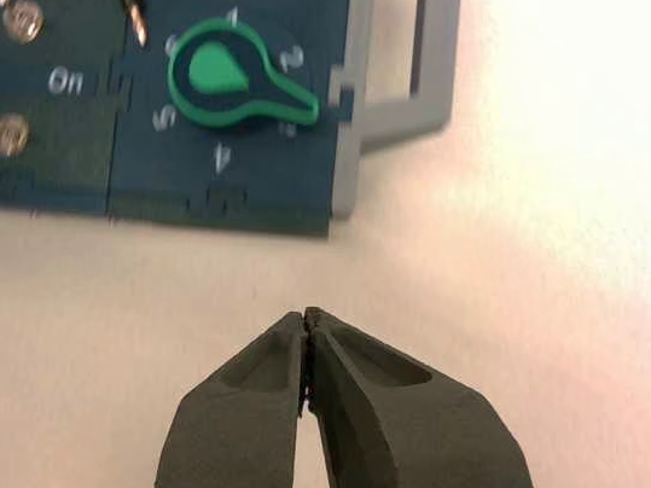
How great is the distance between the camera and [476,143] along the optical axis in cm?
31.1

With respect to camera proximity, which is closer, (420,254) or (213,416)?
(213,416)

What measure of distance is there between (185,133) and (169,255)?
0.109 metres

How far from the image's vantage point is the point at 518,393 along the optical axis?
306 millimetres

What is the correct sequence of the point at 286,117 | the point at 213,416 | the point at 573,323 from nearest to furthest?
the point at 213,416, the point at 286,117, the point at 573,323

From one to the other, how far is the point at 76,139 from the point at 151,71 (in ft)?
0.151

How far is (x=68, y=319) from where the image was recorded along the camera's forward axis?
0.308 m

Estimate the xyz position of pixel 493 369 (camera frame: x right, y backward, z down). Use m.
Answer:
(0.095, -0.307, 0.072)

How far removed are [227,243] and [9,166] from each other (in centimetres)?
12.7

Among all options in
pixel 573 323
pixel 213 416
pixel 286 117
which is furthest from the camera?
pixel 573 323

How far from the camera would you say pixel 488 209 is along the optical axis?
31.0 centimetres

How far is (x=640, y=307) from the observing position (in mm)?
308

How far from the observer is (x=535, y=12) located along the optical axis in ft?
1.024

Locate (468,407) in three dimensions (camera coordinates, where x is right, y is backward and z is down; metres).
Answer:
(0.022, -0.084, 0.026)

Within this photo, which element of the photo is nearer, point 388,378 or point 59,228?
point 388,378

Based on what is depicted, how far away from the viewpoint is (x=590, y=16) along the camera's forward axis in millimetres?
312

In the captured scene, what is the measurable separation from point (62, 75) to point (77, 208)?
62 mm

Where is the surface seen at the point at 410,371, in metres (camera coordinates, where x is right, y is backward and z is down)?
(0.015, -0.098, 0.024)

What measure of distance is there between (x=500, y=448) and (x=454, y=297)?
0.781 feet

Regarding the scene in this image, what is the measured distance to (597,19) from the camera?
12.28 inches

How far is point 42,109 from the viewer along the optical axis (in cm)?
22.3

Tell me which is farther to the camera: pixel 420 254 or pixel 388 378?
pixel 420 254

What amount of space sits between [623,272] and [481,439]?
0.902ft
